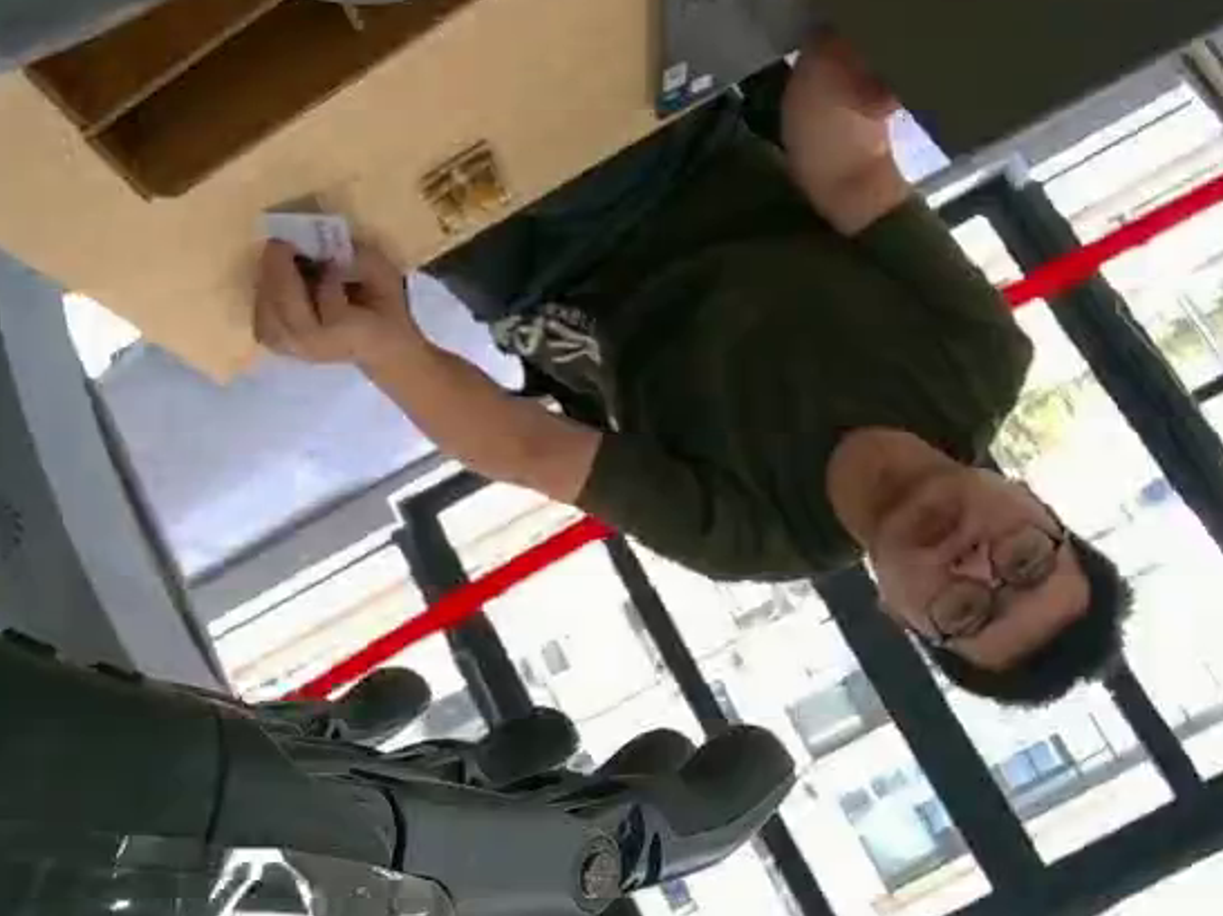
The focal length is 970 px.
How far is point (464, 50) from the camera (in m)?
0.56
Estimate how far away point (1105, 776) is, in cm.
315.1
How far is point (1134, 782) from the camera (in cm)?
312.7
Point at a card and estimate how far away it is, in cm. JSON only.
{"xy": [305, 236], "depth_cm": 65.2}
